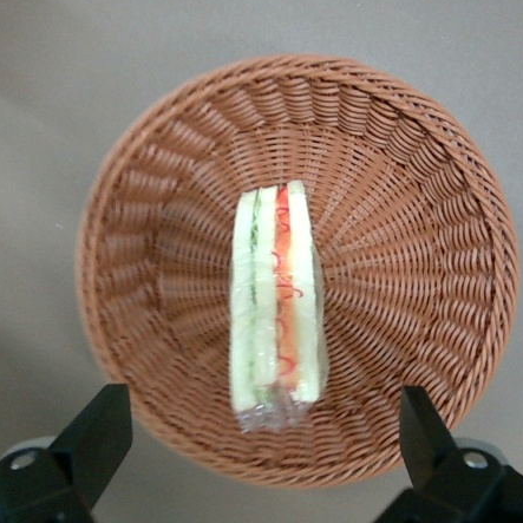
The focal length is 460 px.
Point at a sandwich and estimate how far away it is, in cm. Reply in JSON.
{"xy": [276, 307], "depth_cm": 25.6}
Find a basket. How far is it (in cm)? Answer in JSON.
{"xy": [440, 193], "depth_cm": 31.7}
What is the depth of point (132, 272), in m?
0.338
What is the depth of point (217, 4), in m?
0.333
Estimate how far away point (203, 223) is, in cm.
34.2
